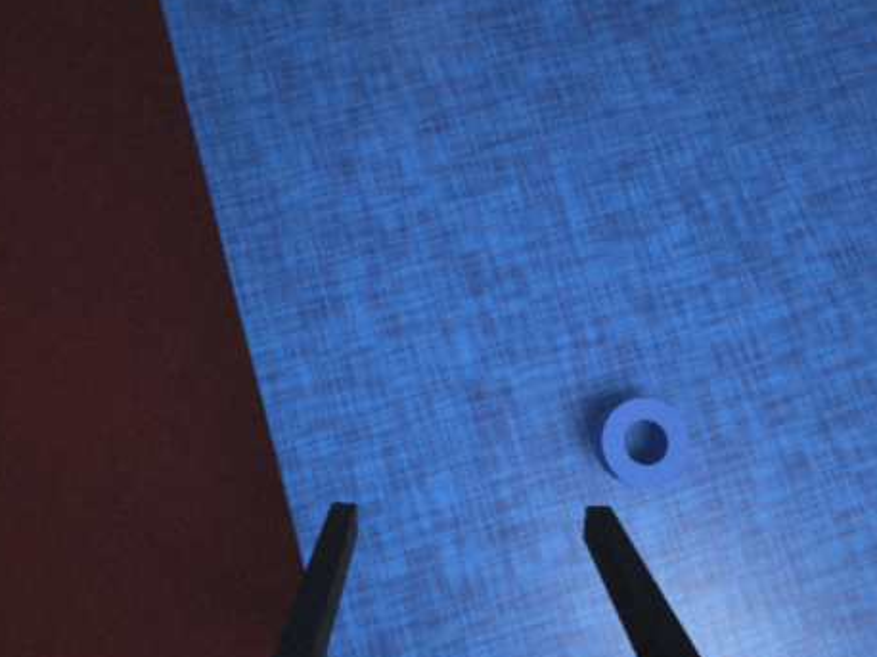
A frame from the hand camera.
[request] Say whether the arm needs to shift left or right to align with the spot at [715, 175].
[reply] right
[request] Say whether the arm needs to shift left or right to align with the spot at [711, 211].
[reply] right
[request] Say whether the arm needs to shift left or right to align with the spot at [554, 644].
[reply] right
